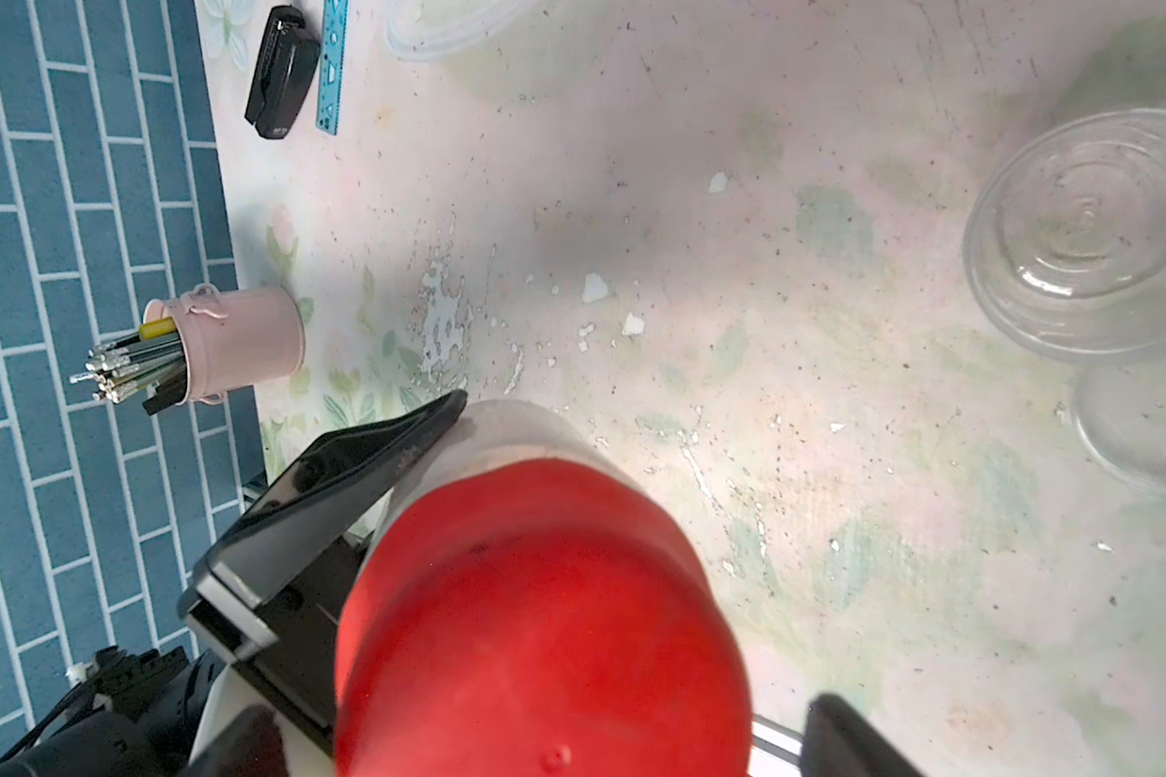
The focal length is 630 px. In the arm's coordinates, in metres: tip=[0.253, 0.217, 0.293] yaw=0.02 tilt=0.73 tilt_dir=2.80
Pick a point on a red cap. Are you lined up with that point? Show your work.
Red cap: pixel (544, 679)
Spot straight below the gripper: (530, 727)
Offset right in the image ≈ 0.003 m
Offset up in the image ≈ 0.010 m
Image right, in the arm's axes = (cos(yaw), sin(yaw)) = (cos(0.02), sin(0.02)) = (1.000, 0.020)
Image up, in the arm's axes = (-sin(yaw), cos(yaw)) = (-0.020, 1.000)
Move = offset right × image right + offset up × image up = 0.003 × (1.000, 0.020) + 0.010 × (-0.020, 1.000) = (0.003, 0.010) m
New position = tip + move = (0.253, 0.217) + (0.003, 0.010) = (0.256, 0.227) m
Length of the move = √(0.003² + 0.010²) = 0.010 m
Lined up (within 0.02 m)? 0.010 < 0.02, so yes
